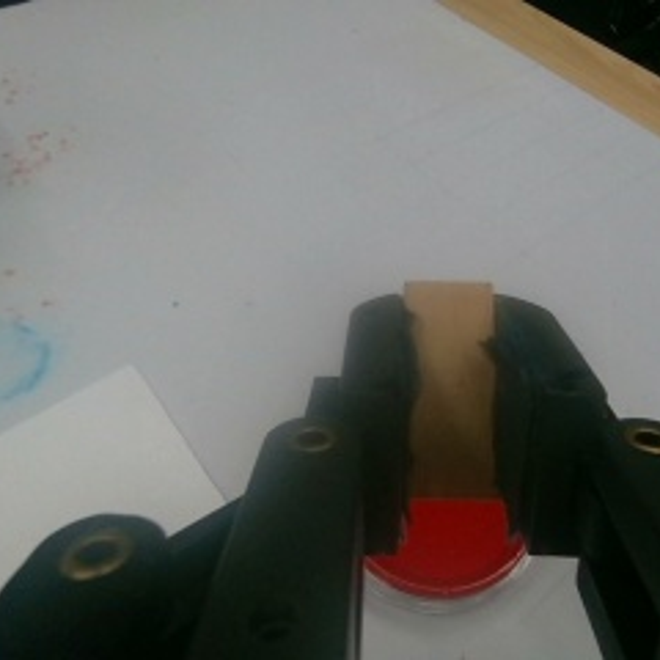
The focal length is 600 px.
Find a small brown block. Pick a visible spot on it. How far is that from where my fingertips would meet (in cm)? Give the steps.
Where the fingertips would meet: at (445, 364), depth ≈ 11.2 cm
Small brown block: at (449, 306), depth ≈ 10.0 cm
Forward = object depth - fingertip depth = 10.0 - 11.2 = -1.2 cm
Right of the fingertips ≈ 0.0 cm
Down from the fingertips ≈ -1.0 cm
Distance = sqrt(forward^2 + right^2 + down^2) = sqrt((-1.2)^2 + 0.0^2 + (-1.0)^2) = 1.6 cm
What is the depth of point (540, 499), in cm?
7.9
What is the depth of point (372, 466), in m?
0.08
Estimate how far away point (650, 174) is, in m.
0.36
